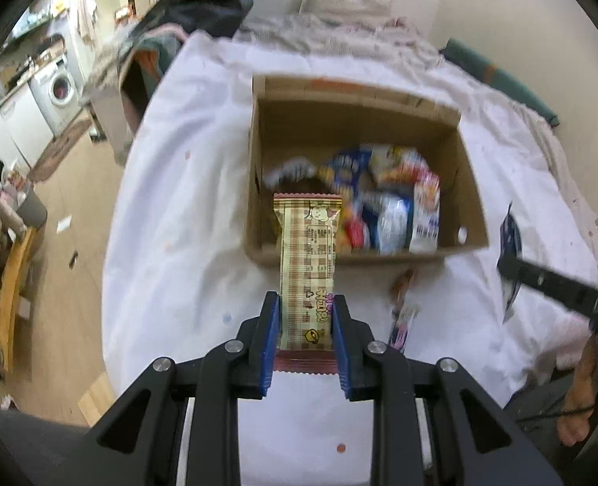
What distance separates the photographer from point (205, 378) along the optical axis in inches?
2.43

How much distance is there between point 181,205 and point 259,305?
0.19m

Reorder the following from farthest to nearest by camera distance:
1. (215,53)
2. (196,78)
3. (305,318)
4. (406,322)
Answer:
(215,53)
(196,78)
(406,322)
(305,318)

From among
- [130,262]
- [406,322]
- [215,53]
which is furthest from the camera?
[215,53]

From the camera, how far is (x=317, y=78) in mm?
375

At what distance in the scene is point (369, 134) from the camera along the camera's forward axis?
0.31 metres

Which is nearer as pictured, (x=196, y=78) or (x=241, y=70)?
(x=196, y=78)

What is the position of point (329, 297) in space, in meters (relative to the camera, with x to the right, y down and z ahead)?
(0.015, 0.026, 0.113)

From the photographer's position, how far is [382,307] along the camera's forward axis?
0.27 metres

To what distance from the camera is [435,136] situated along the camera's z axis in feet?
0.96

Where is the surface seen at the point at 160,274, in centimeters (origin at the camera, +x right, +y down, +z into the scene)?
(-17.6, 4.0, 26.8)

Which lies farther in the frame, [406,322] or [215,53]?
[215,53]

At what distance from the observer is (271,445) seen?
0.18 metres

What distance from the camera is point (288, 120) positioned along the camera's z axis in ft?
0.93

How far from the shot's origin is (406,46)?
2.583 feet

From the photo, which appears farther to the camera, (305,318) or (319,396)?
(319,396)

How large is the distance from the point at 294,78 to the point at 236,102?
0.16m

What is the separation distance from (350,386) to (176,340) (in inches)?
9.28

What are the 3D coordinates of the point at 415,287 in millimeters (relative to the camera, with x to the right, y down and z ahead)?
(152, 59, 286)

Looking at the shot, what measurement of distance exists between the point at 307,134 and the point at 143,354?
35.1 cm

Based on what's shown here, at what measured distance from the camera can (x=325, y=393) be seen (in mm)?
219

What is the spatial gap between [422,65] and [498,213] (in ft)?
2.73
